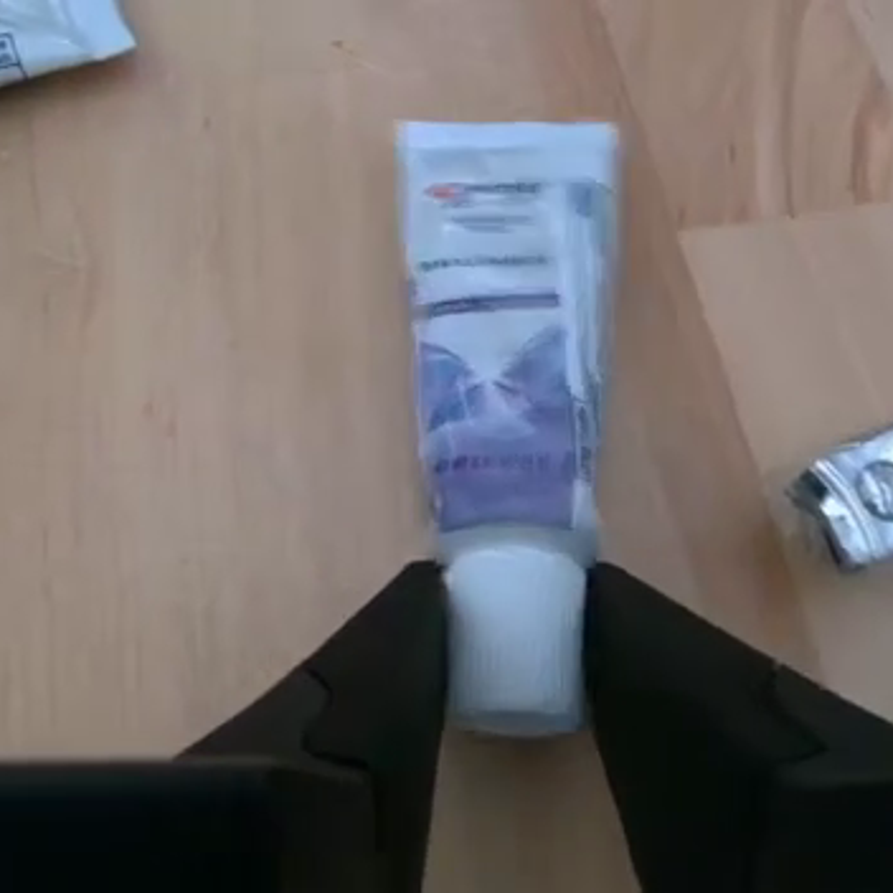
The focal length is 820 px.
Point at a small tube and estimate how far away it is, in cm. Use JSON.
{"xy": [511, 186], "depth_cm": 11.8}
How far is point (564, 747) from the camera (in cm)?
10.5
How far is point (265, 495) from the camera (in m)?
0.118
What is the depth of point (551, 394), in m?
0.102
